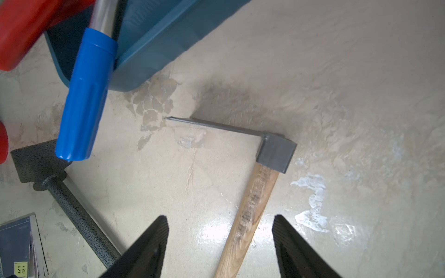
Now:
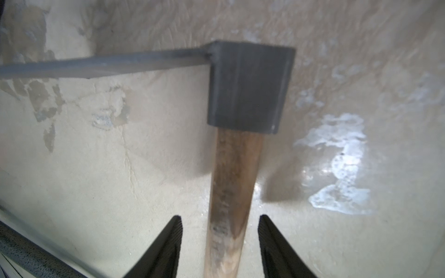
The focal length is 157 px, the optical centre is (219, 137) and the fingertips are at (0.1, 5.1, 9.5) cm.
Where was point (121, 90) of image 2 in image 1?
[204, 130]
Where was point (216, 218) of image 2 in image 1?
[245, 210]
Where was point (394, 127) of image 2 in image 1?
[339, 186]
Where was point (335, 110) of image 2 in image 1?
[313, 171]
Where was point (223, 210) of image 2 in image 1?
[251, 206]
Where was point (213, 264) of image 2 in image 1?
[234, 240]
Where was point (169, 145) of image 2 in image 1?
[221, 166]
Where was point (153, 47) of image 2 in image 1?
[230, 117]
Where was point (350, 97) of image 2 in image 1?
[320, 167]
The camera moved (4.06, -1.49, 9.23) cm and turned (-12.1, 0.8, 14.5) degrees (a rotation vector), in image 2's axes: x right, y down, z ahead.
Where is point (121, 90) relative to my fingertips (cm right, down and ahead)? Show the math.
Match in image 1: (204, 130)
Lens distortion: small
Without the rotation = (204, 130) rotated by (12.1, -0.8, -14.5) degrees = (196, 101)
Parallax in x = 196 - 121 = 75 px
Pixels from centre = 196 - 219 = -23 px
Depth = (focal length * move right - pixels from centre * move ahead) / parallax = (157 * 4.06 - (-23) * 9.23) / 75 = (637.42 - (-212.29)) / 75 = 849.71 / 75 = 11.3 cm
Right of the camera ~ -7.2 cm
Down from the camera ~ -3.2 cm
Offset = (right, down, depth) - fingertips = (-7.2, -3.2, 11.3) - (0.1, 5.1, 9.5) = (-7.3, -8.3, 1.8) cm
If I closed now, would that point be between the fingertips? no
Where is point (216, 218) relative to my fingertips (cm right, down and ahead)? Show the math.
Match in image 1: (245, 210)
Lens distortion: small
Without the rotation = (245, 210) rotated by (12.1, -0.8, -14.5) degrees = (253, 165)
Parallax in y = 165 - 218 = -53 px
Pixels from centre = 165 - 137 = 28 px
Depth = (focal length * move down - pixels from centre * move ahead) / parallax = (157 * (-1.49) - 28 * 9.23) / (-53) = (-233.93 - 258.44) / (-53) = -492.37 / (-53) = 9.3 cm
Right of the camera ~ -0.2 cm
Down from the camera ~ 4.5 cm
Offset = (right, down, depth) - fingertips = (-0.2, 4.5, 9.3) - (0.1, 5.1, 9.5) = (-0.3, -0.6, -0.2) cm
If I closed now, would that point be between the fingertips? yes
